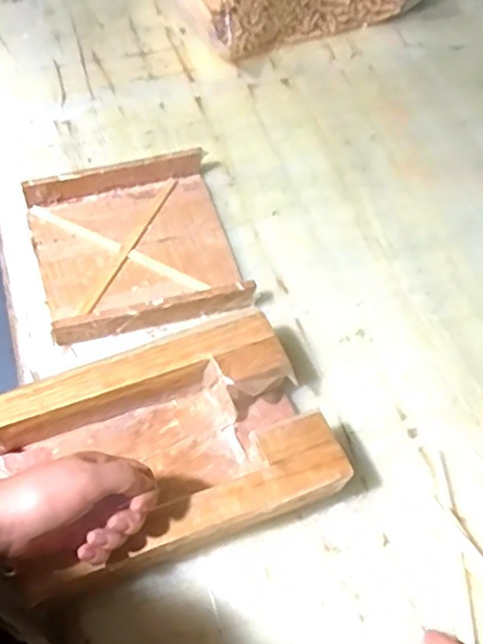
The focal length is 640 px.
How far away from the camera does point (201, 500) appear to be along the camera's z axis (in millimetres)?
485

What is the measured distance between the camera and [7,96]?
787 millimetres

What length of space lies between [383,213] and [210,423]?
33.3cm

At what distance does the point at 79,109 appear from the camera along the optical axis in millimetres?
786

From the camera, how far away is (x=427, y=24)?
0.95 m

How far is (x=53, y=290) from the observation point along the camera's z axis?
2.117 feet

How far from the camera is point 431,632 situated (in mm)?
510

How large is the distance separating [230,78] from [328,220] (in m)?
0.25

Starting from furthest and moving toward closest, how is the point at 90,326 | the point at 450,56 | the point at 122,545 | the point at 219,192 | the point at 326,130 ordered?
the point at 450,56 > the point at 326,130 > the point at 219,192 > the point at 90,326 > the point at 122,545

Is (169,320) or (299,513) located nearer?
(299,513)

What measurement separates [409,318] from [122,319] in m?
0.29

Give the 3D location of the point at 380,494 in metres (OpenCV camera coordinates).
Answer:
(0.120, 0.153, 0.573)

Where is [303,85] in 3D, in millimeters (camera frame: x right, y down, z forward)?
(74, -299, 850)

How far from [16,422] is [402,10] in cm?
75.9

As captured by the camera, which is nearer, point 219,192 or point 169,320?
point 169,320

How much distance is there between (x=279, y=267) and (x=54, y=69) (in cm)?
41.1

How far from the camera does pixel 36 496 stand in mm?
388

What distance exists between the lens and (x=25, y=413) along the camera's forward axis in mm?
506

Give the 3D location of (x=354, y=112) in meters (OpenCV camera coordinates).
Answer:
(0.136, -0.258, 0.835)

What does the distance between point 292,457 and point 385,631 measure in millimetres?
155

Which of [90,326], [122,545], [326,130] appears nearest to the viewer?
[122,545]

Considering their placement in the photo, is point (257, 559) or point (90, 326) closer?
point (257, 559)

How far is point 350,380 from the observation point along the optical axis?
63.3 centimetres
